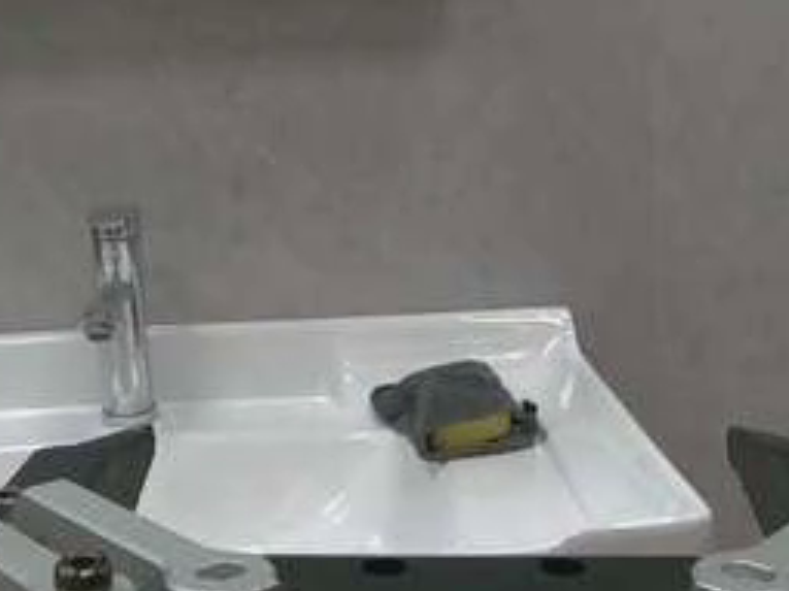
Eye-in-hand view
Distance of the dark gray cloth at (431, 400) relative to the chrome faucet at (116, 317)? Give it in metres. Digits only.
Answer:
0.264
